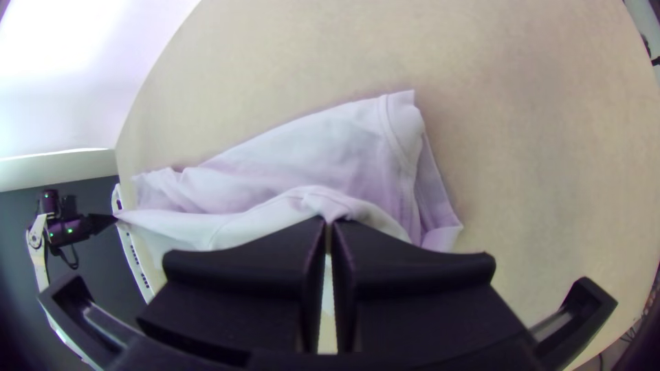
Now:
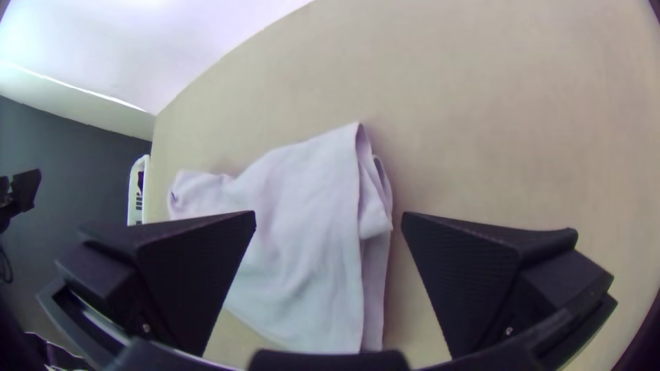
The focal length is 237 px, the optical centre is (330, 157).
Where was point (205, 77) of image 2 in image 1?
[135, 103]
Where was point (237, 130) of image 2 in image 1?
[160, 134]
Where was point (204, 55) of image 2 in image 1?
[133, 84]
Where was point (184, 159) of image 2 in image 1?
[139, 171]
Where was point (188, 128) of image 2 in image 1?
[135, 146]
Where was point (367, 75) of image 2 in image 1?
[211, 67]
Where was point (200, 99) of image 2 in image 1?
[136, 121]
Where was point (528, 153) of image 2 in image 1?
[308, 77]
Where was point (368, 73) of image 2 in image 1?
[211, 66]
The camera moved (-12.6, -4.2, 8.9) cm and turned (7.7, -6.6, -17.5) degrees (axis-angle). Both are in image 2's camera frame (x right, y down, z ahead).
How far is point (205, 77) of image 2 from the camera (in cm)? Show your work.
Same point in image 1: (135, 103)
Lens distortion: too large to triangulate
Depth by eye ≈ 42.4 cm
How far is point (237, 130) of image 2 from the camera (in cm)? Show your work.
Same point in image 1: (160, 134)
Lens distortion: too large to triangulate
Depth by eye ≈ 31.2 cm
